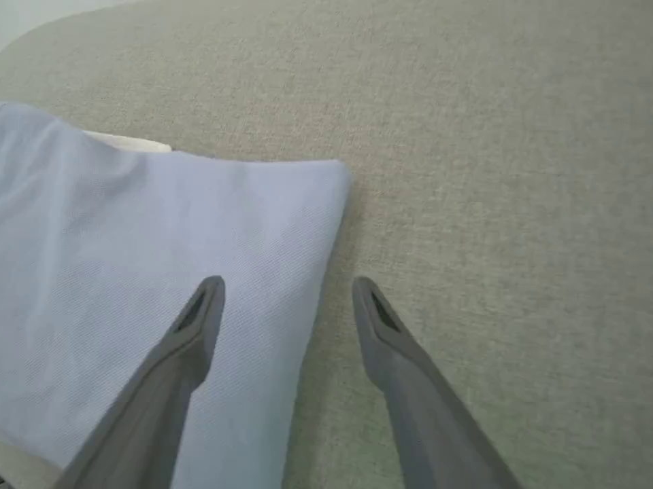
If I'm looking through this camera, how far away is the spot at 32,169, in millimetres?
Close to 162 millimetres.

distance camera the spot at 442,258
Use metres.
Roughly 0.147 metres.

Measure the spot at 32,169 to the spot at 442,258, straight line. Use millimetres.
Estimated: 214 millimetres.

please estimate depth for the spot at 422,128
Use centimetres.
I'd say 17.9 centimetres.

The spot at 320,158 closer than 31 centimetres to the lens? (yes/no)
yes

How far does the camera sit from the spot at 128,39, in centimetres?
Roughly 31.8 centimetres from the viewpoint.

